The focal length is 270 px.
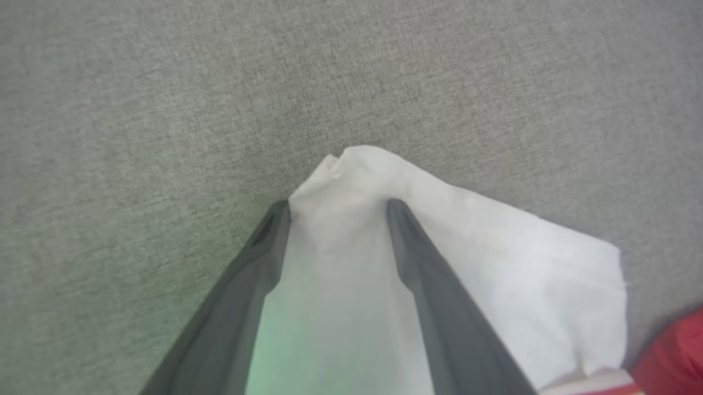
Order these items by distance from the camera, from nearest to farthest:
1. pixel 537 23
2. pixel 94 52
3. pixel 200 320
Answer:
pixel 200 320
pixel 94 52
pixel 537 23

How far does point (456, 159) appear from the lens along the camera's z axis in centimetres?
10.4

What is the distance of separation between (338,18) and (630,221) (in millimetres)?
152

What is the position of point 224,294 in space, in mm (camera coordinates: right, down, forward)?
(-30, 26, 65)

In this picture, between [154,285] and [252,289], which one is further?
[154,285]

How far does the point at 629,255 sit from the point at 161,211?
0.191 m

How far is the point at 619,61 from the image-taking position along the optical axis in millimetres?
112

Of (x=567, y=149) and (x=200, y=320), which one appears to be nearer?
(x=200, y=320)

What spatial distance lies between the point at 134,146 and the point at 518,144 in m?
0.142

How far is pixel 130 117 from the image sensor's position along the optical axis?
89 mm

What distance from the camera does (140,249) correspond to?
9.2 cm

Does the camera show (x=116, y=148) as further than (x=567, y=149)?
No

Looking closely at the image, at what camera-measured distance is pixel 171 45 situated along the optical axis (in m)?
0.090

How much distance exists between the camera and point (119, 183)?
89 mm

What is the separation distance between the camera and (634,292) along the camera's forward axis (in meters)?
0.111

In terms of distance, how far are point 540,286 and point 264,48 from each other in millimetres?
137

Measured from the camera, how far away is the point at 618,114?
0.113 metres

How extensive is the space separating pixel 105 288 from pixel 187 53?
0.283 ft

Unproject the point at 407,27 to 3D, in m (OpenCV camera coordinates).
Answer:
(0.022, -0.061, 0.102)

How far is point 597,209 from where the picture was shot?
111 millimetres

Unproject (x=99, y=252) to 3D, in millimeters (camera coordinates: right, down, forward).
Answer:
(-85, 22, 88)

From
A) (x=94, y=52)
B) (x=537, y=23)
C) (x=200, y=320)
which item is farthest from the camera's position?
(x=537, y=23)

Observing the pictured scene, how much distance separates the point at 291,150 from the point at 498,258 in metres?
0.089
